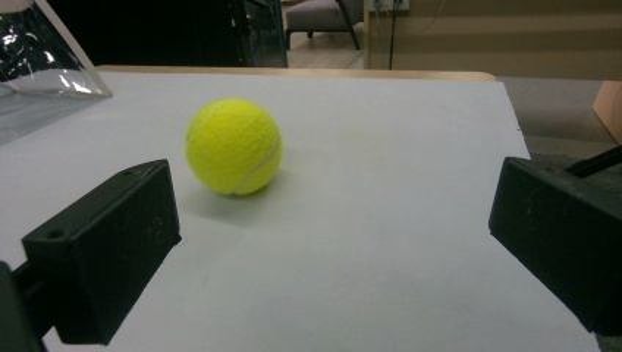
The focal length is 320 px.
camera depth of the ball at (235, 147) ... 192 millimeters.
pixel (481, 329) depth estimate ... 133 millimeters.
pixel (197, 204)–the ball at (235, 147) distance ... 61 millimeters.
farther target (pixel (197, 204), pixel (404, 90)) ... Pixel (404, 90).
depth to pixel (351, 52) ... 2721 millimeters.
